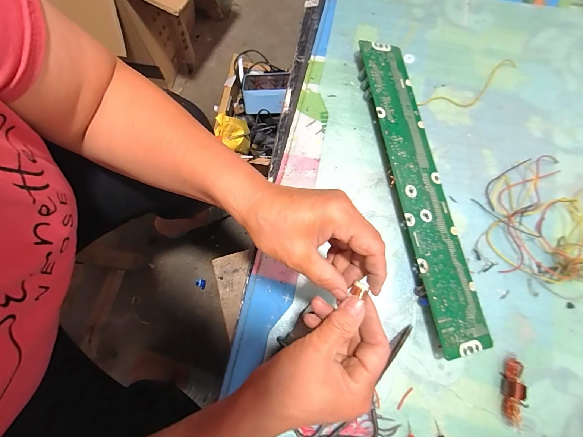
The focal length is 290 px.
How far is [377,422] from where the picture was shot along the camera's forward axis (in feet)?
1.255

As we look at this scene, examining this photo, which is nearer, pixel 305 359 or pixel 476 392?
pixel 305 359

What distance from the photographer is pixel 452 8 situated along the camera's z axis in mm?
557

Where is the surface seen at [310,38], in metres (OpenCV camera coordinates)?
(0.036, -0.344, 0.561)

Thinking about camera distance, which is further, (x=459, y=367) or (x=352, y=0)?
(x=352, y=0)

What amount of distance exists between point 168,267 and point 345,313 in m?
0.611

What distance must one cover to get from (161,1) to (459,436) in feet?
2.823

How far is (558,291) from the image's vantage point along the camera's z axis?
42.0 centimetres

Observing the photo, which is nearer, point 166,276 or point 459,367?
point 459,367

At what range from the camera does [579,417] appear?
0.379 m

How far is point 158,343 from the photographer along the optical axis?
66.6 centimetres

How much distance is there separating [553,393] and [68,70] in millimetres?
641

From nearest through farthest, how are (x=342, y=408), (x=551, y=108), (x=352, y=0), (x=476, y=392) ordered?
1. (x=342, y=408)
2. (x=476, y=392)
3. (x=551, y=108)
4. (x=352, y=0)

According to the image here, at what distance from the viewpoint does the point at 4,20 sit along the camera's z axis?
0.583ft

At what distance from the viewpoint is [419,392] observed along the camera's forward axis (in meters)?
0.393

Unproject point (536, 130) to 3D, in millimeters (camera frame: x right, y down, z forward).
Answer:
(408, -146, 488)

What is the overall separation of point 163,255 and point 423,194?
0.610 metres

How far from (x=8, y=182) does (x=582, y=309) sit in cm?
65.5

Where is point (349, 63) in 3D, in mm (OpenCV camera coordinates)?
(106, -281, 534)

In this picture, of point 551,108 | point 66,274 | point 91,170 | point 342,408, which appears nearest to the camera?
point 342,408

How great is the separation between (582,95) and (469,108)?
19.5 cm

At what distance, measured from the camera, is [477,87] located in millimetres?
511

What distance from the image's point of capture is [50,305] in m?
0.243
